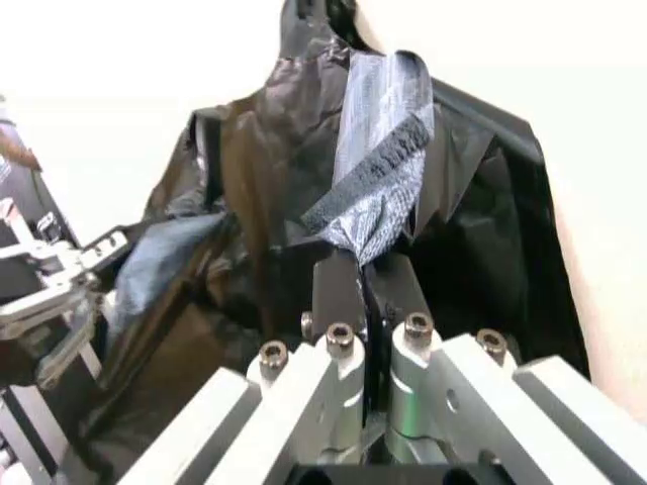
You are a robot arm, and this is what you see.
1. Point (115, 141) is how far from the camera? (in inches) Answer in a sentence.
The range from the camera to point (115, 141) is 19.7 in.
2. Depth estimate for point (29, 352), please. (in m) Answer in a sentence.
The depth of point (29, 352) is 0.194 m.
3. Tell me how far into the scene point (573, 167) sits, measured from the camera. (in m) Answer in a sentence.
Seen from the camera, point (573, 167) lies at a depth of 0.265 m.
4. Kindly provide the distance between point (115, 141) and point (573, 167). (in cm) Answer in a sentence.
Point (573, 167) lies at a distance from point (115, 141) of about 57.4 cm.
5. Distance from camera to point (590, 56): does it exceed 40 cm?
no
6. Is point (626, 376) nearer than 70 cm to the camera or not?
yes
